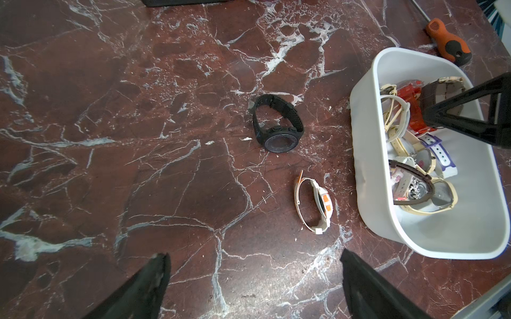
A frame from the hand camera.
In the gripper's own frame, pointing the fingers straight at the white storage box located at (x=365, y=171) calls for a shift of 14.3 cm right and 3.0 cm down.
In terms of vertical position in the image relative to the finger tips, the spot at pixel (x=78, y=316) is further down.
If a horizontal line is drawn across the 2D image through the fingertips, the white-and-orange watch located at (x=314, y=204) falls above it.
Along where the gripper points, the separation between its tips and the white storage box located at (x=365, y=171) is 13.8 cm.
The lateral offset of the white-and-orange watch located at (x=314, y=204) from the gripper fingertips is 8.0 cm right.
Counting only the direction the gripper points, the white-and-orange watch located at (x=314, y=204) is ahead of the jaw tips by 12.5 cm.
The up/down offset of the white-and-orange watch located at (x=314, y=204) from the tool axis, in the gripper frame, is 7.1 cm down.
